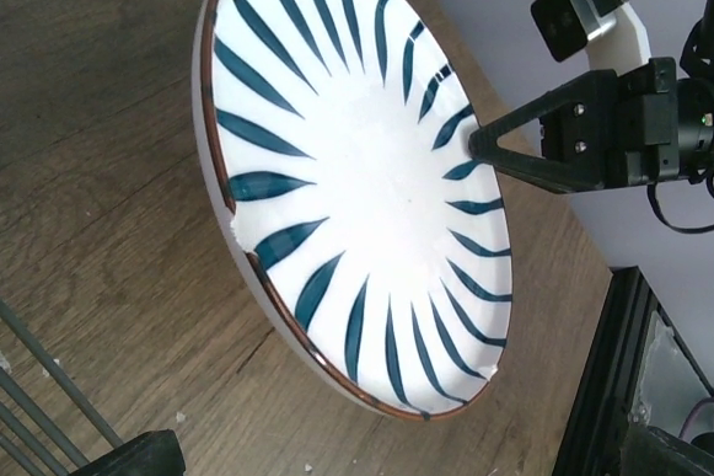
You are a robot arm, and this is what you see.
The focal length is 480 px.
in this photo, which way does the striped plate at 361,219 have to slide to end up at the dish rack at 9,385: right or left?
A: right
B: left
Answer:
B
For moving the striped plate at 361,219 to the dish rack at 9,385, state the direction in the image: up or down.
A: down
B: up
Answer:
A
